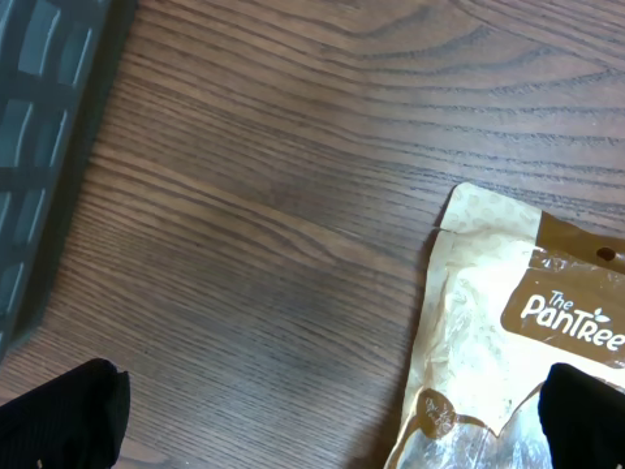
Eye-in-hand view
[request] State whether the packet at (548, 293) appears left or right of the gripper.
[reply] Right.
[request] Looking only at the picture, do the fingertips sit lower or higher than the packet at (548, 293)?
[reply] Lower.
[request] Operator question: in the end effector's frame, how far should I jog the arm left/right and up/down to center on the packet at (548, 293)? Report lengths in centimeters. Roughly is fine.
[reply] 11 cm right and 4 cm down.
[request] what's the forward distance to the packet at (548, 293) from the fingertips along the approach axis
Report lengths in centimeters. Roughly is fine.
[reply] About 10 cm.
